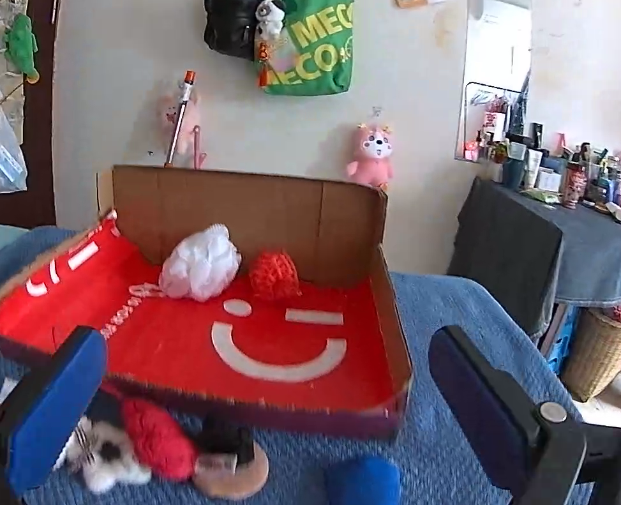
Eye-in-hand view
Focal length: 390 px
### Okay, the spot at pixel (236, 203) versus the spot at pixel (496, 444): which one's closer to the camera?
spot at pixel (496, 444)

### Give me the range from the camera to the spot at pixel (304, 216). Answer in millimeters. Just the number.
477

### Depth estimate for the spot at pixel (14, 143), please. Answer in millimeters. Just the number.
1052

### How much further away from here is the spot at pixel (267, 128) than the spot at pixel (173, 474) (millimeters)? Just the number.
1205

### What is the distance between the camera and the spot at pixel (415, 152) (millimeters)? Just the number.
1427

